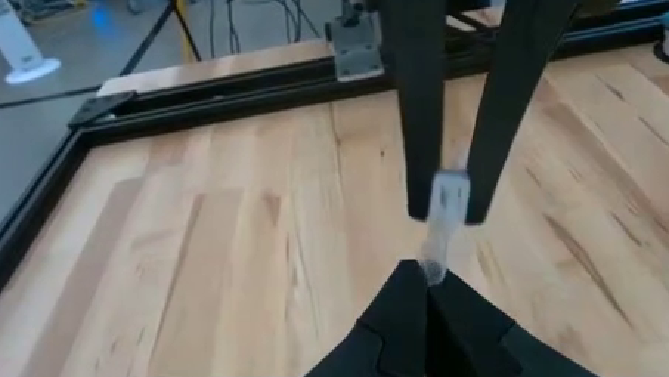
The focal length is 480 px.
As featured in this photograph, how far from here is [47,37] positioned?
12.392 ft

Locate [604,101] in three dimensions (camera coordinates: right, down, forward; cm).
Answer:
(25.8, -8.4, 43.5)

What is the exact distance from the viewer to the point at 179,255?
1.282 feet

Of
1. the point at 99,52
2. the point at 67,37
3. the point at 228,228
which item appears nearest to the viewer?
the point at 228,228

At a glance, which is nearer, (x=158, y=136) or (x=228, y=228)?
(x=228, y=228)

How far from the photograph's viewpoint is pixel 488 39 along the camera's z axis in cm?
53.5

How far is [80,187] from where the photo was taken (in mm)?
502

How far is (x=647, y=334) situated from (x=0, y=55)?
431.4 centimetres

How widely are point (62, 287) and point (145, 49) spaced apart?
3074mm

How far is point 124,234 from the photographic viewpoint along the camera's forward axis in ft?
1.399

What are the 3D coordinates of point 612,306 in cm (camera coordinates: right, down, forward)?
(16.8, 7.1, 27.1)

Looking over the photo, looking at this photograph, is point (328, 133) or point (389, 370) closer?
point (389, 370)

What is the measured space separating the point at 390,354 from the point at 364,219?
0.315 meters

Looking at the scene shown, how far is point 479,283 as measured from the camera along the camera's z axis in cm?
30.6

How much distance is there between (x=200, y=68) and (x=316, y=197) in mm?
354

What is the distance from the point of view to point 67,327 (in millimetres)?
355

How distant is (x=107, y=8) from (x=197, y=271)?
441.0 cm

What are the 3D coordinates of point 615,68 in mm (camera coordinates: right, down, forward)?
(294, -126, 476)

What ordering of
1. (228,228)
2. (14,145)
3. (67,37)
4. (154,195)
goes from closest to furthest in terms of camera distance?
(228,228)
(154,195)
(14,145)
(67,37)

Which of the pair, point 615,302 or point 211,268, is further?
point 211,268

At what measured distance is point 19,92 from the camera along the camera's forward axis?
9.852 feet

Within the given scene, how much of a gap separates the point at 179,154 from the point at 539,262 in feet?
1.216

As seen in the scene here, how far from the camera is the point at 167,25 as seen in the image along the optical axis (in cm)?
346.9
